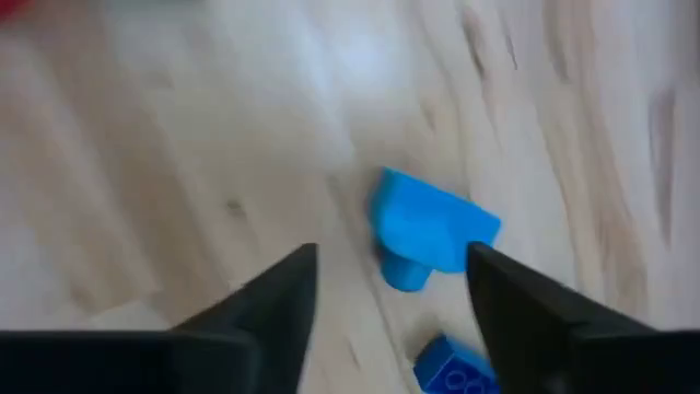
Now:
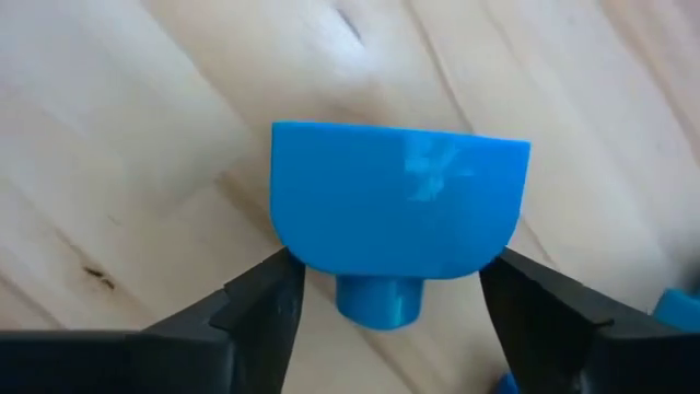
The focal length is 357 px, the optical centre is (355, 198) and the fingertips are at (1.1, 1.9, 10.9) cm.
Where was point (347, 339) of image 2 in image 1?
[360, 289]
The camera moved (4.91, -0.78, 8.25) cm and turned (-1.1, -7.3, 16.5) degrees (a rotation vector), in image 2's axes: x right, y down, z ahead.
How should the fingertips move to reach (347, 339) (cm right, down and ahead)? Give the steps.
Match in image 1: (360, 289)
Lens distortion: small
With the camera's turn undone = (360, 289) rotated by (1.1, 7.3, -16.5) degrees = (430, 271)
Disparity in x = 430 - 347 = 83 px
Pixels from centre = 430 - 355 = 75 px
Depth = (focal length * move right - pixels from centre * move ahead) / disparity = (357 * 4.91 - 75 * 8.25) / 83 = (1752.87 - 618.75) / 83 = 1134.12 / 83 = 13.7 cm
Right of the camera = (x - centre x) * depth / focal length = (347 - 355) * 13.7 / 357 = -0.3 cm
Down from the camera = (y - centre y) * depth / focal length = (339 - 198) * 13.7 / 357 = 5.4 cm
Offset = (right, down, depth) - fingertips = (-0.3, 5.4, 13.7) - (1.1, 1.9, 10.9) = (-1.4, 3.5, 2.8) cm
Is that point where the fingertips would close? no
